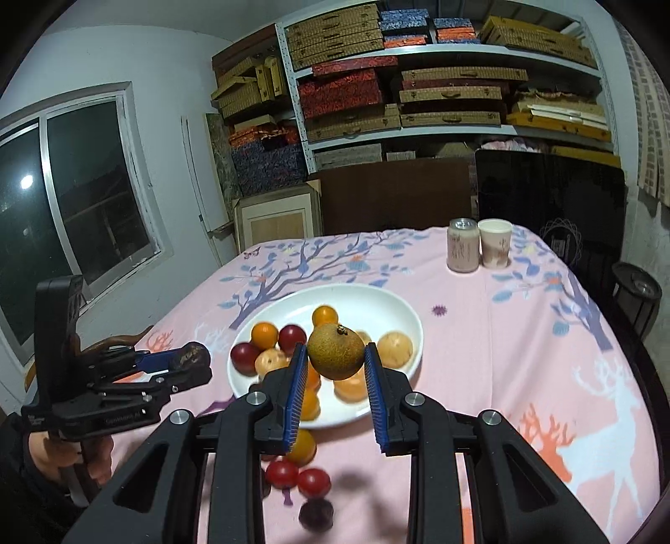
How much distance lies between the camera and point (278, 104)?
1423mm

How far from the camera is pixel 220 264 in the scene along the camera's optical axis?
1639mm

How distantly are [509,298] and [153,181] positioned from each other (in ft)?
5.390

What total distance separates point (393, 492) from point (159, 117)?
72.25 inches

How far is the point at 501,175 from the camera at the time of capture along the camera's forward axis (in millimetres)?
961

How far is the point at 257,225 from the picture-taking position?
1.574 m

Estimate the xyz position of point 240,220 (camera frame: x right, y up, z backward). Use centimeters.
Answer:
(-65.1, 43.7, -161.6)

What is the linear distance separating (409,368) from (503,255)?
1.062 feet

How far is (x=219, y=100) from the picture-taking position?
4.351 ft

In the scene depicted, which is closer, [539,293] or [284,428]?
[284,428]

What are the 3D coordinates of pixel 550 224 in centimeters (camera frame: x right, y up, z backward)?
(108.0, 30.5, -94.4)

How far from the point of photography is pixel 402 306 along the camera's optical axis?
0.353m

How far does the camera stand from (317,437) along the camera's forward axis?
0.235 metres

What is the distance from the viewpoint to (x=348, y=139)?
1.248 meters

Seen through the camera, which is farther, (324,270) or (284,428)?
(324,270)

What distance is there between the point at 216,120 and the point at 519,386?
6.596 feet

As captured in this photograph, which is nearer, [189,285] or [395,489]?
[395,489]

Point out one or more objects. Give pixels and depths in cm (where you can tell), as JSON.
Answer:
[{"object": "blurred dark plum", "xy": [316, 514]}, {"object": "paper cup", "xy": [494, 242], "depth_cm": 40.9}, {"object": "yellow-orange fruit", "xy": [302, 448], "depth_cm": 20.4}, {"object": "pink can", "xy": [462, 245], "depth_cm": 42.7}]
